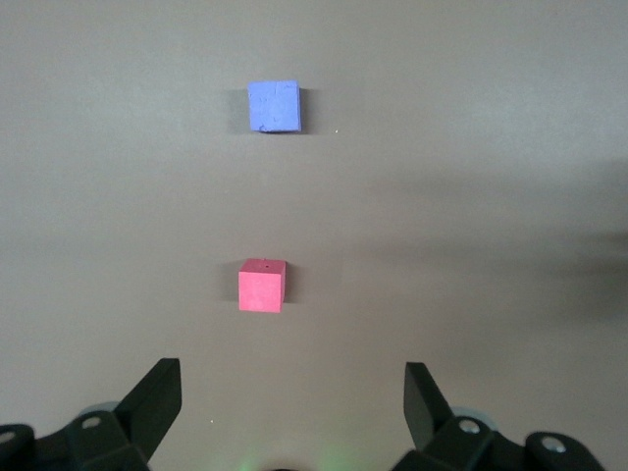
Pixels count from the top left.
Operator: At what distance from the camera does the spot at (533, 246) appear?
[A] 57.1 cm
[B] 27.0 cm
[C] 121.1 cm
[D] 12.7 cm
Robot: A
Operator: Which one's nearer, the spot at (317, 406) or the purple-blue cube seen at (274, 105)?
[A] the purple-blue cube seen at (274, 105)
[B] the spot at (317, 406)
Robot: A
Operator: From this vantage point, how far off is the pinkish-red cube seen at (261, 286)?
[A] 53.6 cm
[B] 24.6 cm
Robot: A
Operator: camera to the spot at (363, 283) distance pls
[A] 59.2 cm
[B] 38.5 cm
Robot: A
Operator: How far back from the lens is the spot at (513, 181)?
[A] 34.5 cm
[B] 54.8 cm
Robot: B
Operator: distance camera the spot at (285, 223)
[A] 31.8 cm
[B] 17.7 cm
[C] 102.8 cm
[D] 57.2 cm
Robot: D
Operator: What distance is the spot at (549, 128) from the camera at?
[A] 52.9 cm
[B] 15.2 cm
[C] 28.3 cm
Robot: A
